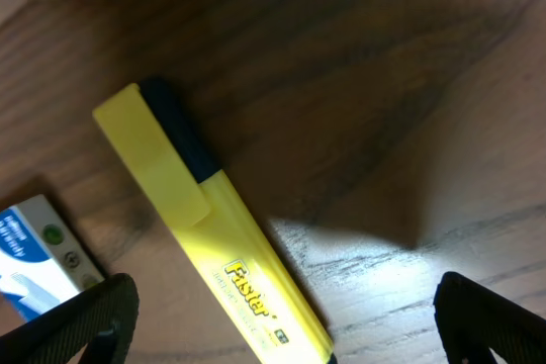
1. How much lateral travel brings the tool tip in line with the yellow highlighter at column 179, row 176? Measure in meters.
left 0.030 meters
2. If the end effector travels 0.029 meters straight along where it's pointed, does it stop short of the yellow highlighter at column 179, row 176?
no
